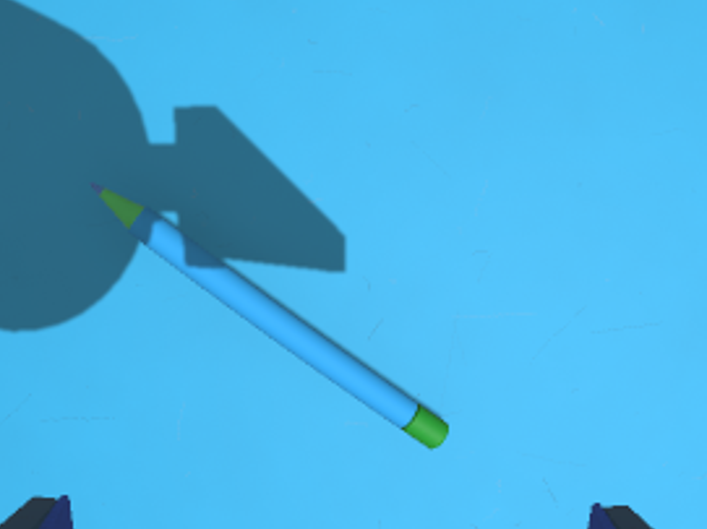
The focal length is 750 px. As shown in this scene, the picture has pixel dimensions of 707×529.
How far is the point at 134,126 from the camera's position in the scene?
21.1 centimetres

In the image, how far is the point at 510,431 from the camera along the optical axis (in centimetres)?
23.0

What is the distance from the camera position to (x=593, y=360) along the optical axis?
9.01 inches

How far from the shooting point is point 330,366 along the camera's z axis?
0.21m

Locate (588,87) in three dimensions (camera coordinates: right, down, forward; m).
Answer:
(0.072, -0.053, 0.217)

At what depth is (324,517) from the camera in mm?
231

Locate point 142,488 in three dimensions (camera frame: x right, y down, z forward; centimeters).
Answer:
(-6.6, 7.2, 22.6)

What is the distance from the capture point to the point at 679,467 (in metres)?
0.24

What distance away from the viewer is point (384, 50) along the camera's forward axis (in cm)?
21.2

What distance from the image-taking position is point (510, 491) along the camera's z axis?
0.23 m
